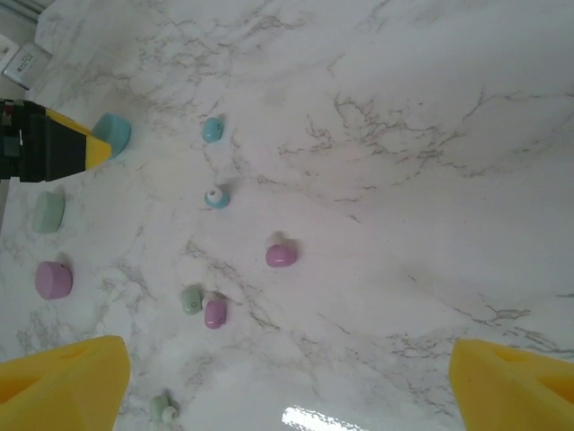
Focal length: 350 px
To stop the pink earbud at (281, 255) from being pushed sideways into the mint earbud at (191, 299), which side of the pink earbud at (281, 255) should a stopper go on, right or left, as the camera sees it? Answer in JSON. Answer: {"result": "left"}
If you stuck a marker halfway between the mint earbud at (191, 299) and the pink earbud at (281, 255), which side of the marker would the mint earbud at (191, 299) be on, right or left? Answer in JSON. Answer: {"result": "left"}
